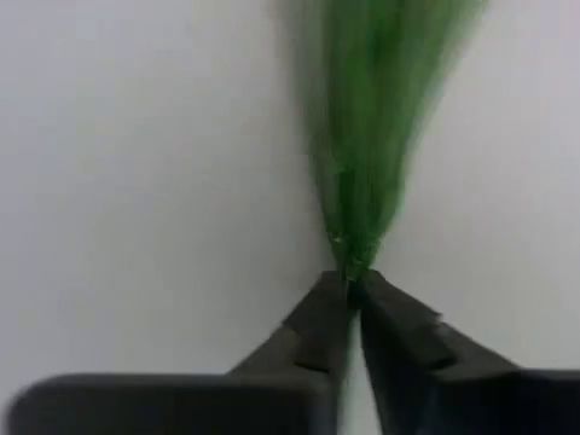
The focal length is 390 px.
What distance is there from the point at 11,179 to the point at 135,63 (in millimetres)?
43

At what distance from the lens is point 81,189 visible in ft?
0.337

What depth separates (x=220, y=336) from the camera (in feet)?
0.364

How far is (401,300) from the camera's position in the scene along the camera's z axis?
80 millimetres

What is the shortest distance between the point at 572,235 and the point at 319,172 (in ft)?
0.247

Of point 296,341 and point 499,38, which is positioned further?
point 499,38

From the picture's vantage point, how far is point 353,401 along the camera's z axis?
0.385ft

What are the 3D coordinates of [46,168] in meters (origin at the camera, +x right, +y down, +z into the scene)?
(-0.061, -0.012, 0.102)

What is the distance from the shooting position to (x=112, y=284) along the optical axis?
0.354 ft

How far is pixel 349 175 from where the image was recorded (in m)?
0.105

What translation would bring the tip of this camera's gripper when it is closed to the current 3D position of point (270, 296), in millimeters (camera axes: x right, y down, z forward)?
(-22, 2, 0)

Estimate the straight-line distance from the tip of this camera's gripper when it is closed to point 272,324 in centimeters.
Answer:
2.3

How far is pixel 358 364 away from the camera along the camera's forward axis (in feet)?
0.376

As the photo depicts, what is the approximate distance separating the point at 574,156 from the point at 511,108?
0.023 meters

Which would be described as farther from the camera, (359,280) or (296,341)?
(359,280)

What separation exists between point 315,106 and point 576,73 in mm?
70

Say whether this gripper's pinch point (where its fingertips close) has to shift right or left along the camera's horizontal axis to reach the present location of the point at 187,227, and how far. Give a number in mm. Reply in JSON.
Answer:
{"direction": "left", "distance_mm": 43}

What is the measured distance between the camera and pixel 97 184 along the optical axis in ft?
0.337

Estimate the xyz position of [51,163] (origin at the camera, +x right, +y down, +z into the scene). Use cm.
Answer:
(-6.0, -1.4, 10.2)

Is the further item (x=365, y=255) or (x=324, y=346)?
(x=365, y=255)

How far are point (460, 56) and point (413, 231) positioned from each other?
0.156 feet

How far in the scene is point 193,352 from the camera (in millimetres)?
112

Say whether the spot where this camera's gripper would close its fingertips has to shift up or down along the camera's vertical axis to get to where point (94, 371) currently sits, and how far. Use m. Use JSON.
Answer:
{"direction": "down", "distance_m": 0.023}

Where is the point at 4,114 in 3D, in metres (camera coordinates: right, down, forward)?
(-0.070, -0.025, 0.100)

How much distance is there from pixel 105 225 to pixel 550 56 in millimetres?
125
